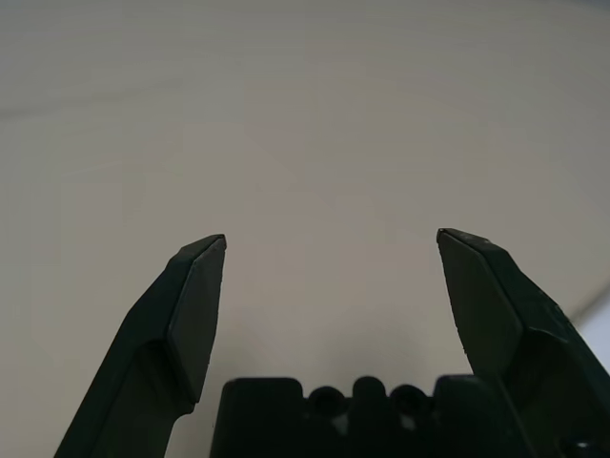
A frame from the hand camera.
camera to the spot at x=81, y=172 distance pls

0.301 meters

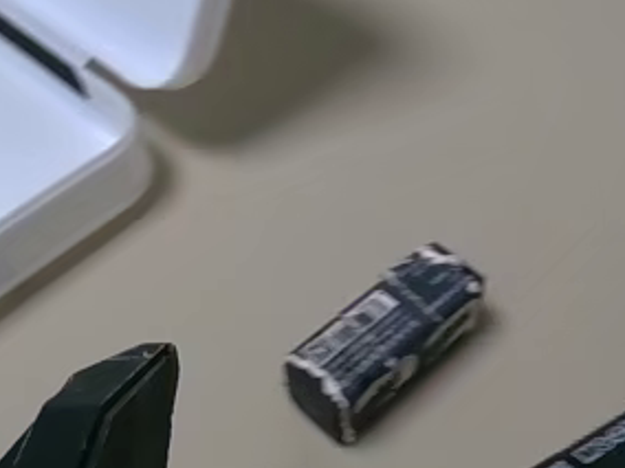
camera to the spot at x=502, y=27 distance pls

0.241 meters

